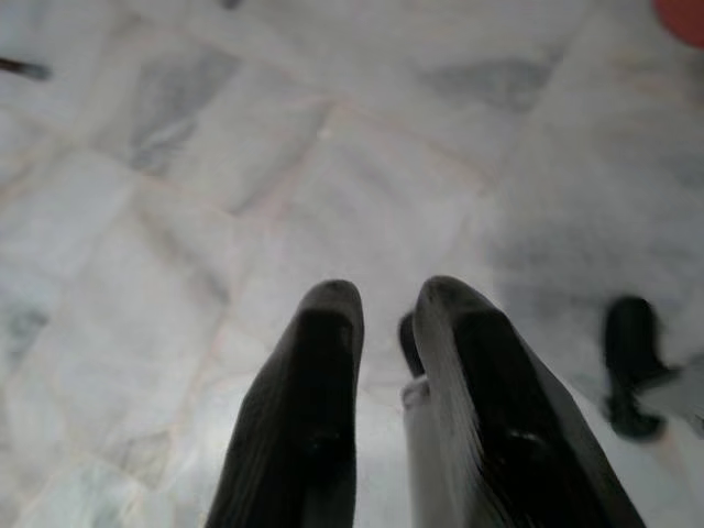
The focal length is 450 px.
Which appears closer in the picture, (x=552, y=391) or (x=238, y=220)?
(x=552, y=391)

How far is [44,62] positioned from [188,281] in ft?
1.756

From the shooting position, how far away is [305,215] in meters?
0.721

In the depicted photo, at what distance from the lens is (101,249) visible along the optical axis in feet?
2.630

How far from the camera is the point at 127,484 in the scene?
729 millimetres

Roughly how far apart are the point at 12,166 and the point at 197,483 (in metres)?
0.683

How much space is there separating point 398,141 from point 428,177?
8.0 centimetres

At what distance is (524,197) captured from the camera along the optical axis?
668 millimetres

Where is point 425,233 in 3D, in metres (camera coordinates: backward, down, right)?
(-0.682, -0.045, 0.105)

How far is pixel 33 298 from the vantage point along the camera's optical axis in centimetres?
81.7

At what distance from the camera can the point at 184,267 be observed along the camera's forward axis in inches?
29.65

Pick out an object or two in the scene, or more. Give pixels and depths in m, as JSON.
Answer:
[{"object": "floor", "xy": [219, 164], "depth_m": 0.774}]

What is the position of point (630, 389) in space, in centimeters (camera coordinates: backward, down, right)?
(-58.3, 16.6, 36.0)

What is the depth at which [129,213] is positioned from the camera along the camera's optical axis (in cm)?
79.8

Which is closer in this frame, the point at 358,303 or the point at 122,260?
the point at 358,303

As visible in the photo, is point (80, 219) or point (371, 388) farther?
point (80, 219)

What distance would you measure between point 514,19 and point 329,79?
0.337 m

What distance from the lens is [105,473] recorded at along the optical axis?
73.9 cm
